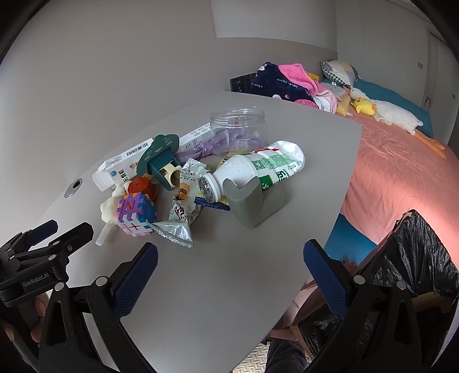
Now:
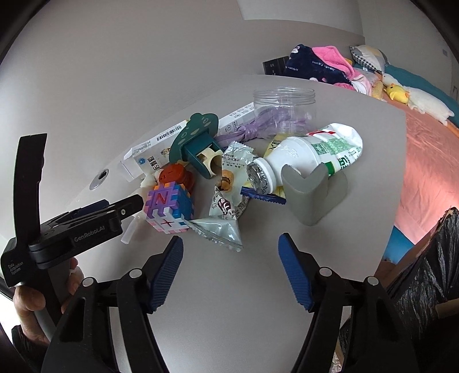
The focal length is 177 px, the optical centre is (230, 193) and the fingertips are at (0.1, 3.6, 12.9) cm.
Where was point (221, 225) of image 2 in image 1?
[176, 227]
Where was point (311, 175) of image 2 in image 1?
[245, 187]
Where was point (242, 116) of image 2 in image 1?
[201, 134]
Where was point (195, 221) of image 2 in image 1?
[156, 223]
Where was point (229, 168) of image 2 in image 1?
[186, 181]
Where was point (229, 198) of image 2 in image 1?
[184, 206]
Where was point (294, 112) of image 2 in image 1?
[245, 131]
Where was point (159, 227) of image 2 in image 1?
[128, 230]
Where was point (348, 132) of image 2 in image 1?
[292, 149]
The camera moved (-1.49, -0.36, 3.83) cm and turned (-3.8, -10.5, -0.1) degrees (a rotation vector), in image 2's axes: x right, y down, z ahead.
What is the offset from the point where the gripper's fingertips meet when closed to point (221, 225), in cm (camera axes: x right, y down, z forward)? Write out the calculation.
In image 1: (176, 227)
Lens distortion: too large to triangulate
Depth ≈ 13.4 cm
Right of the camera = (x - centre x) · depth / focal length = (221 - 230) · 13.4 / 177 = -0.7 cm
Down from the camera = (y - centre y) · depth / focal length = (225 - 193) · 13.4 / 177 = 2.4 cm
Offset = (right, down, depth) - fingertips = (-0.7, 2.4, 13.4) - (0.1, 3.6, 12.9) = (-0.8, -1.2, 0.5) cm
Between the fingers? maybe
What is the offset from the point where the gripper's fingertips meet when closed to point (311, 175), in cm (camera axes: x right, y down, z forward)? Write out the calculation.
In image 1: (245, 187)
Lens distortion: too large to triangulate
Depth ≈ 11.5 cm
Right of the camera ≈ 5.7 cm
Down from the camera ≈ -1.2 cm
Offset = (right, down, depth) - fingertips = (5.7, -1.2, 11.5) - (0.1, 3.6, 12.9) = (5.6, -4.8, -1.4) cm
Between the fingers? no
